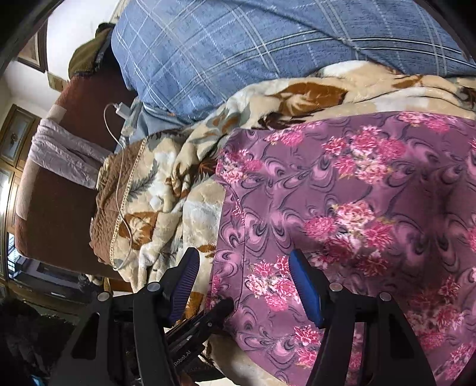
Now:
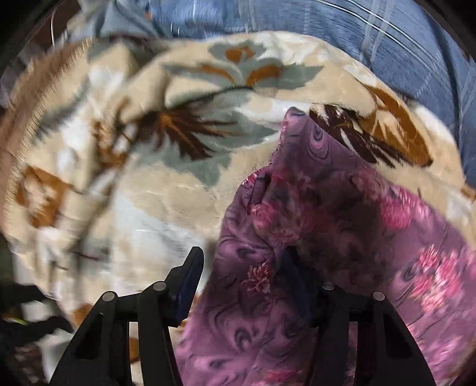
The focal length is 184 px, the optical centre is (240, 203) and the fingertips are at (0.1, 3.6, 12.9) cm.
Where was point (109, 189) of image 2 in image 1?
[182, 208]
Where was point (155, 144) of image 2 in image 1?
[200, 179]
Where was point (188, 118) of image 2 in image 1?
[211, 161]
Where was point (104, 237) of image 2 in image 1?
[180, 233]
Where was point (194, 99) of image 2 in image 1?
[209, 151]
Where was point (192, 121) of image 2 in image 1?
[213, 162]
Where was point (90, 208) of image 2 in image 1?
[172, 220]
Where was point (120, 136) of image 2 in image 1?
[183, 182]
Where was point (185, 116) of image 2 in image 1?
[209, 161]
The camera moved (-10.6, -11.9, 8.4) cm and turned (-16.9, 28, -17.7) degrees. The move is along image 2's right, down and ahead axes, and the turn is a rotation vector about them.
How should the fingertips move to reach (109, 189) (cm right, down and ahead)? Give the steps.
Same point in image 1: (182, 208)
Lens distortion: large, but it mostly cancels out here
With the camera's turn undone = (182, 208) rotated by (16.9, -28, 17.7) degrees = (58, 99)
Parallax in y = 99 − 189 = -90 px
Pixels from centre = 99 − 203 = -104 px
Depth = (focal length × move down − pixels from centre × move ahead) / parallax = (184 × (-11.9) − (-104) × 8.4) / (-90) = (-2189.6 − (-873.6)) / (-90) = -1316 / (-90) = 14.6 cm
Right of the camera ≈ -12.9 cm
Down from the camera ≈ -1.4 cm
Offset = (right, down, depth) − fingertips = (-12.9, -1.4, 14.6) − (0.1, 3.6, 12.9) = (-13.0, -5.0, 1.7) cm
Is that point where the fingertips would close? no
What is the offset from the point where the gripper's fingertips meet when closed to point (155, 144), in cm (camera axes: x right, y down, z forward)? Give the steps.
Same point in image 1: (200, 179)
Lens distortion: large, but it mostly cancels out here
With the camera's turn undone = (200, 179) rotated by (16.9, -28, 17.7) degrees = (98, 69)
Parallax in y = 69 − 144 = -75 px
Pixels from centre = 69 − 203 = -134 px
Depth = (focal length × move down − pixels from centre × move ahead) / parallax = (184 × (-11.9) − (-134) × 8.4) / (-75) = (-2189.6 − (-1125.6)) / (-75) = -1064 / (-75) = 14.2 cm
Right of the camera ≈ -7.5 cm
Down from the camera ≈ -5.1 cm
Offset = (right, down, depth) − fingertips = (-7.5, -5.1, 14.2) − (0.1, 3.6, 12.9) = (-7.6, -8.7, 1.3) cm
Is that point where the fingertips would close? no
